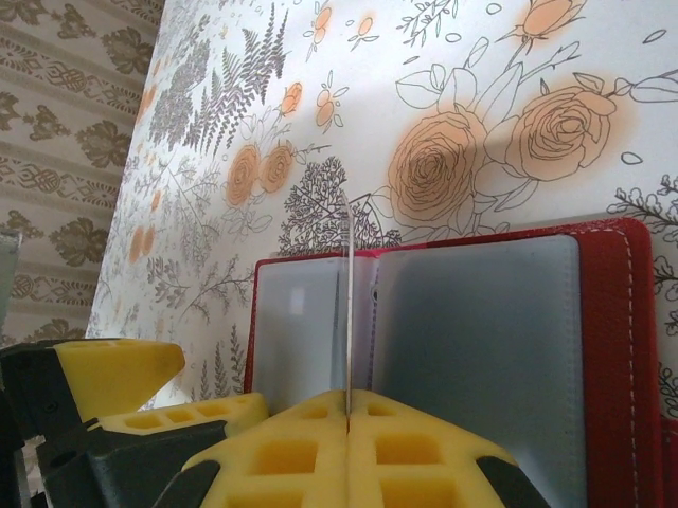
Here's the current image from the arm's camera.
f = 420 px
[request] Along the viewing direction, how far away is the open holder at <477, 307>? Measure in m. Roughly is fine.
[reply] It's 0.11 m away.
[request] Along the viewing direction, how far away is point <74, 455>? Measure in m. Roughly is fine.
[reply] It's 0.11 m away.
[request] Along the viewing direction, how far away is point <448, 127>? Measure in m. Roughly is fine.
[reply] It's 0.14 m away.
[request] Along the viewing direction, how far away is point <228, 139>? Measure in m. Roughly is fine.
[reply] It's 0.28 m away.
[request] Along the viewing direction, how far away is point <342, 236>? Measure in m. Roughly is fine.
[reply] It's 0.17 m away.
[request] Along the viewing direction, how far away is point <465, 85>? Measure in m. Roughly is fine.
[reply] It's 0.14 m away.
